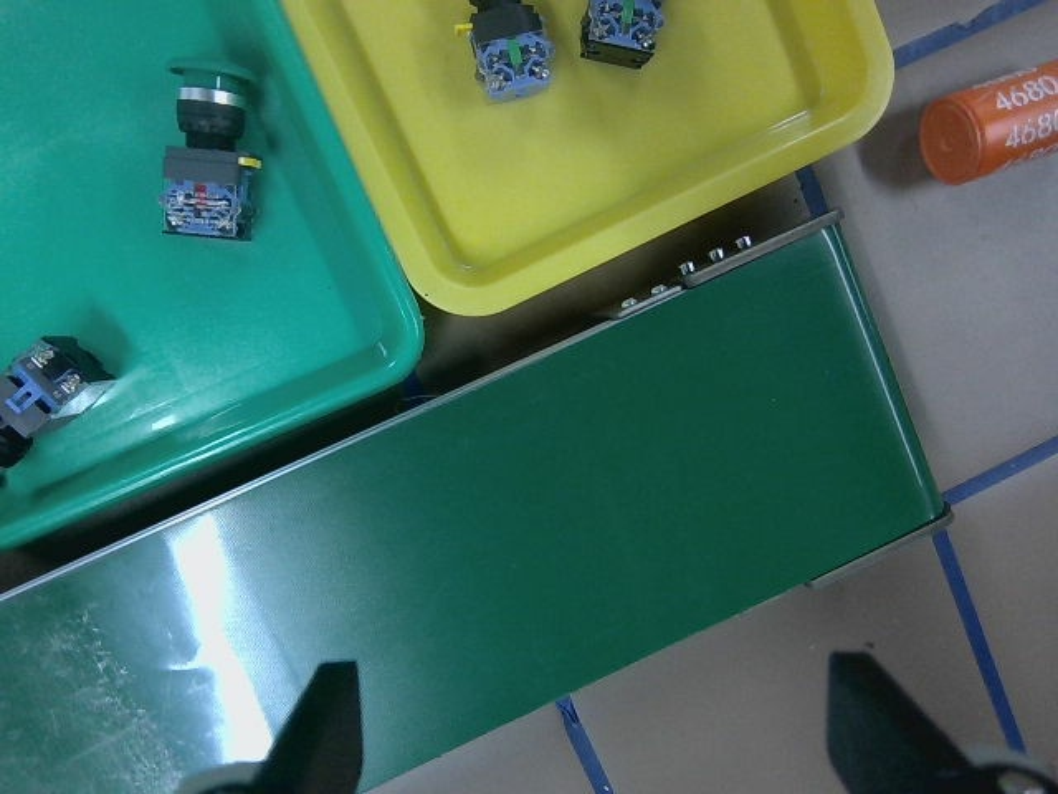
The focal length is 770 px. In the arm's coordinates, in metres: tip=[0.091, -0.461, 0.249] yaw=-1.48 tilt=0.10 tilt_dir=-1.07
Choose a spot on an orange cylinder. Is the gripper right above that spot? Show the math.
Orange cylinder: pixel (986, 128)
Where the gripper would land: (521, 499)
Error right in the image: about 0.231 m
Error up in the image: about 0.168 m
Image right, in the arm's axes = (cos(yaw), sin(yaw)) = (cos(-1.48), sin(-1.48)) = (0.091, -0.996)
Image up, in the arm's axes = (-sin(yaw), cos(yaw)) = (0.996, 0.091)
Move = error right * image right + error up * image up = 0.231 * (0.091, -0.996) + 0.168 * (0.996, 0.091) = (0.188, -0.215) m
New position = tip + move = (0.091, -0.461) + (0.188, -0.215) = (0.279, -0.676) m
Distance to move = sqrt(0.188^2 + (-0.215)^2) = 0.286 m
Lined up (within 0.02 m)? 0.286 >= 0.02, so no
